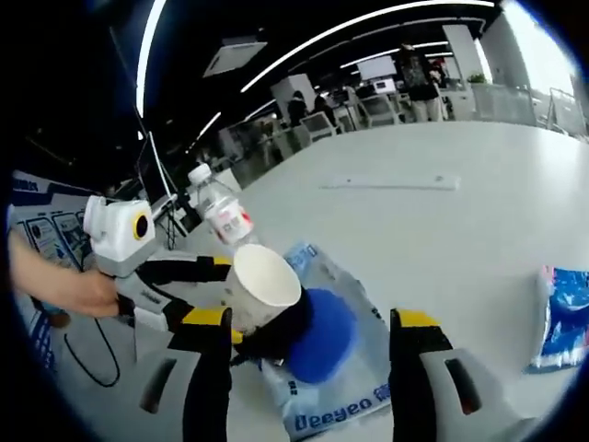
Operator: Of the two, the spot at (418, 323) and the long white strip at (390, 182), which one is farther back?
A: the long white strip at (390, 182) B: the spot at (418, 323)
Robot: A
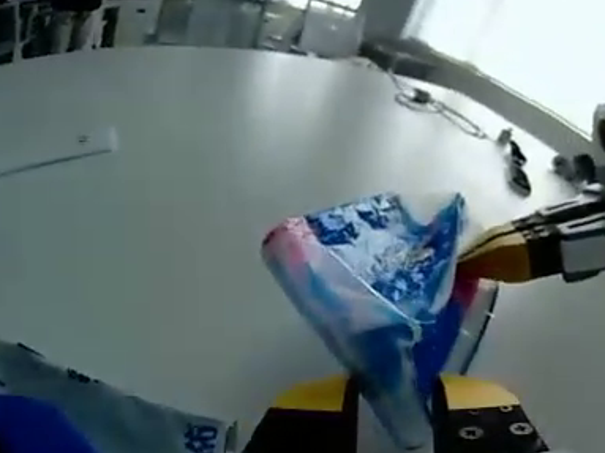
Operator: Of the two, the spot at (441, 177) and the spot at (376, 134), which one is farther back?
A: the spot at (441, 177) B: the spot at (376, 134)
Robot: B
